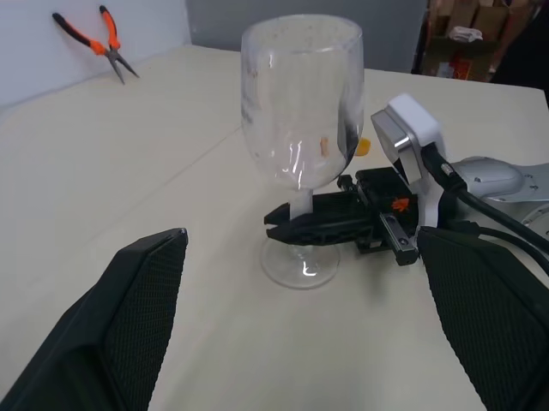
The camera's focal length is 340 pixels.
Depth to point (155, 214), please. 334mm
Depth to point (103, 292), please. 65mm
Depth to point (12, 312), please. 245mm
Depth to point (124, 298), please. 64mm
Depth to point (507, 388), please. 65mm
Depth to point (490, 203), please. 236mm
